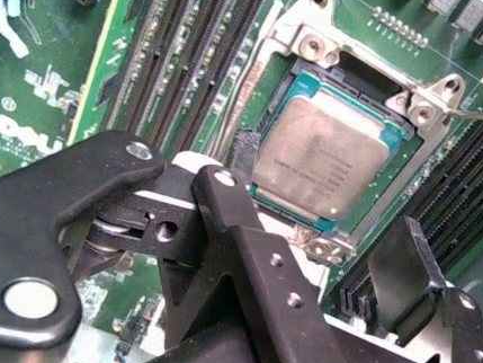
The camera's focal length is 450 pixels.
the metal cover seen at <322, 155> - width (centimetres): 4.3
